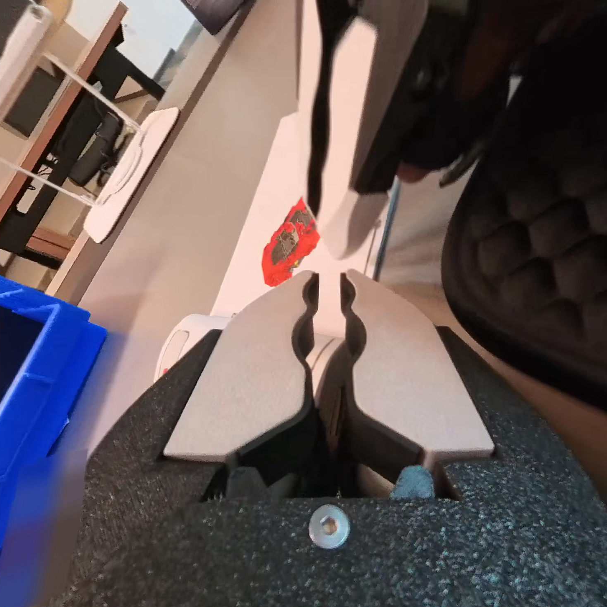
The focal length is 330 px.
Input: What's the straight distance from the spot at pixel (1,304) over to the spot at pixel (203,122)?
(1) 0.141 m
(2) 0.066 m
(3) 0.299 m
Output: 3
Input: Depth of the spot at pixel (203,122) from the viewer?
(1) 0.403 m
(2) 0.281 m
Output: 1
Input: Between the spot at pixel (432,32) and the spot at pixel (13,260), how much farther out is the latter?
(1) 3.646 m
(2) 6.329 m
Output: 1
